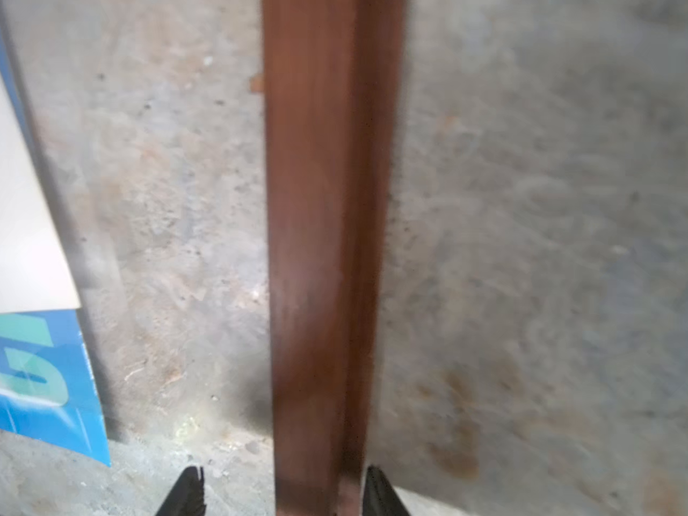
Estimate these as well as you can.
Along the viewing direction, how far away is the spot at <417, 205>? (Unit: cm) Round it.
8 cm or so.

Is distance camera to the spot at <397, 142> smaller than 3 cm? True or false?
False

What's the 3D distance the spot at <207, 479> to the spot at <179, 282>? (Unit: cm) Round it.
Best guess: 7 cm.

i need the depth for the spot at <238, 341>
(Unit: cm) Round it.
About 10 cm.

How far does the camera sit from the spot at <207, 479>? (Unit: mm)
About 118 mm from the camera.

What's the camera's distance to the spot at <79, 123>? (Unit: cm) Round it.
Close to 9 cm.

